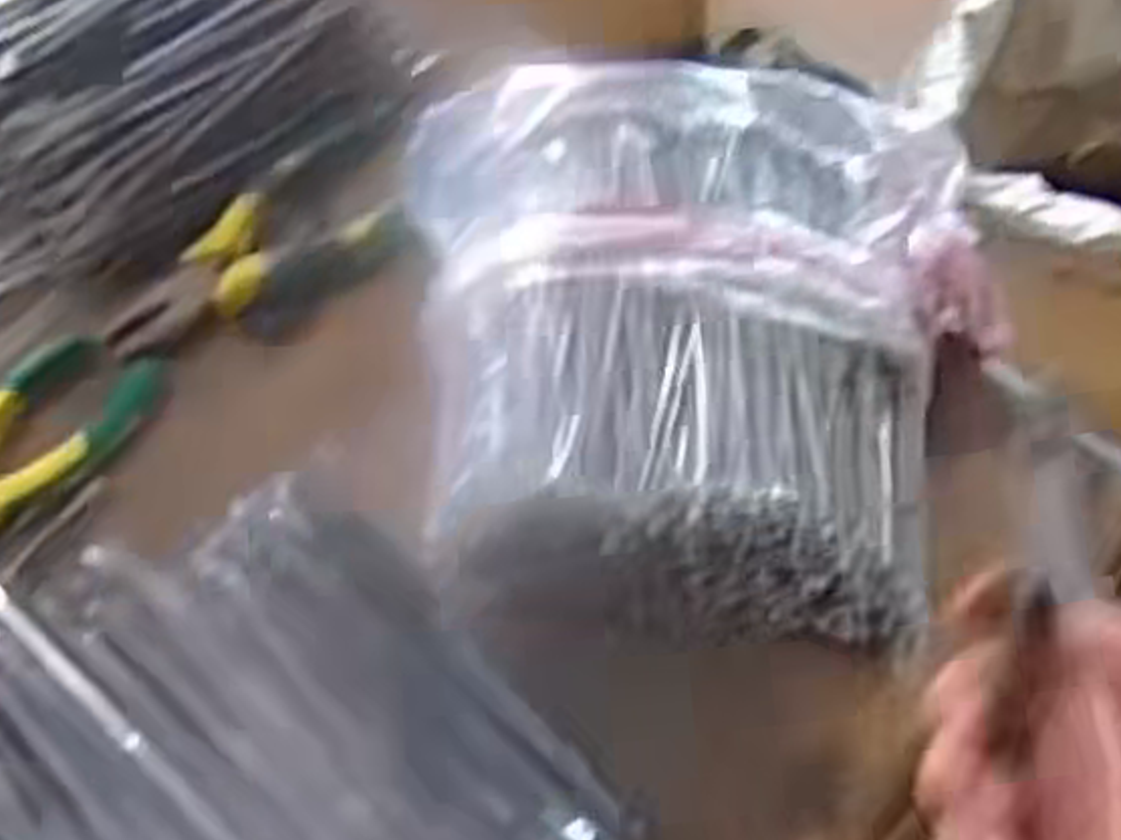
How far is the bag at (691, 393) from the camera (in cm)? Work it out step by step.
Edges: (691, 59), (687, 621)
Physical size parallel to the image plane ≈ 20.6 cm
Size in the image = sqrt((691 - 687)^2 + (621 - 59)^2) = 562 px
Focal length ≈ 1540 px
Depth = focal length * physical size / size in the image = 1540 * 20.6 / 562 = 56.4 cm
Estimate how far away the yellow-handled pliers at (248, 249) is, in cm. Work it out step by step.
Edges: (100, 327), (377, 159)
Physical size parallel to the image plane ≈ 13.7 cm
Size in the image = sqrt((377 - 100)^2 + (327 - 159)^2) = 324 px
Depth = focal length * physical size / size in the image = 1540 * 13.7 / 324 = 65.1 cm
